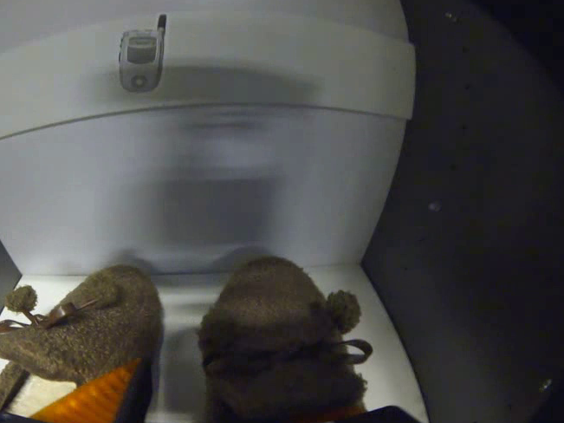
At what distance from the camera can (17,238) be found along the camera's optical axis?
6.55 inches

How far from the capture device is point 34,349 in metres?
0.072

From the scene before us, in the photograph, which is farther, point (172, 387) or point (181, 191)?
point (181, 191)

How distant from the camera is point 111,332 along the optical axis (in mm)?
109

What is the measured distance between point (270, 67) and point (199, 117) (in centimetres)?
5.8

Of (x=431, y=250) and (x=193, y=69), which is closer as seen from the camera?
(x=193, y=69)

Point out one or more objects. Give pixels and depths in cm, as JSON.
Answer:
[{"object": "back panel", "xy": [175, 190], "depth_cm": 18.5}, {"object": "white cabinet floor", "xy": [392, 354], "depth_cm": 18.0}, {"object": "small gadget", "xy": [142, 55], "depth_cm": 13.1}]

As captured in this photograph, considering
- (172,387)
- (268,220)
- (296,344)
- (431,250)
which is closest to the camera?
(296,344)

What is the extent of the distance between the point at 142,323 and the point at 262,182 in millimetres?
131

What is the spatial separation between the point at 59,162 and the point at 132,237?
3.47 inches

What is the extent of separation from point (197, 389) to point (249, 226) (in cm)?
13.9

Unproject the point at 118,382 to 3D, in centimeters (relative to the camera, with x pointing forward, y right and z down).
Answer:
(8.0, -6.2, 8.0)

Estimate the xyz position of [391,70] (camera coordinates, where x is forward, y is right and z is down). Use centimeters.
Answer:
(16.8, 8.6, -11.4)

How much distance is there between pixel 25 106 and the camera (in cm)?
11.8

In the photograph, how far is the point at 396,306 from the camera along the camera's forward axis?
8.07 inches

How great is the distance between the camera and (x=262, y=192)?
203 mm

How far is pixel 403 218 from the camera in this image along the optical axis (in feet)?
0.675

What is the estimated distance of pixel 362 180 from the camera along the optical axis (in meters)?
0.215
